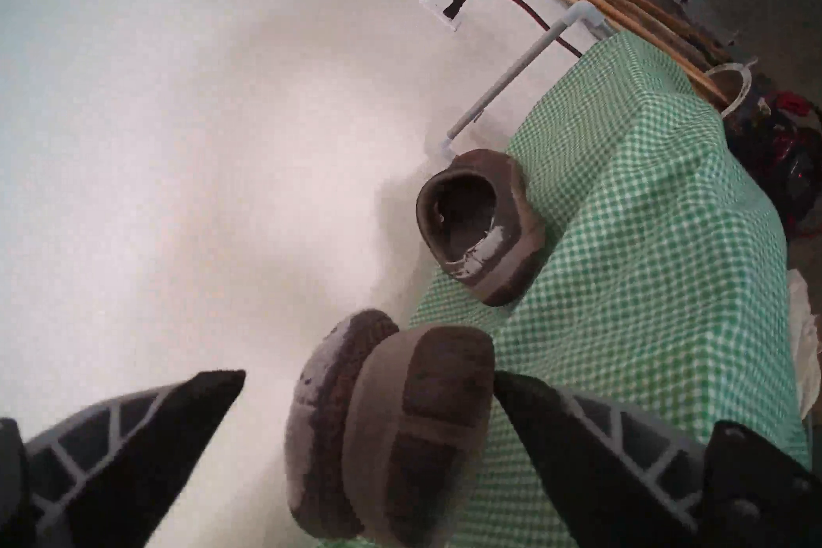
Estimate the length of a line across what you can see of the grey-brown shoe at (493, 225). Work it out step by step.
Real span: about 9.7 cm
Edge pixels: (431, 251), (532, 209)
Apparent span = sqrt((532 - 431)^2 + (251 - 209)^2) = 109 px
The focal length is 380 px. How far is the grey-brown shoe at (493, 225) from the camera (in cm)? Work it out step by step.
Distance = focal length * real span / apparent span = 380 * 9.7 / 109 = 33.8 cm
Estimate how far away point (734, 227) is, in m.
0.163
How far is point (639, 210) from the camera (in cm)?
22.3
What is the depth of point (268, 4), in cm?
59.0
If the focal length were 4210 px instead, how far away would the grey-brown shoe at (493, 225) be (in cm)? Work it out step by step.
Distance = focal length * real span / apparent span = 4210 * 9.7 / 109 = 374.7 cm
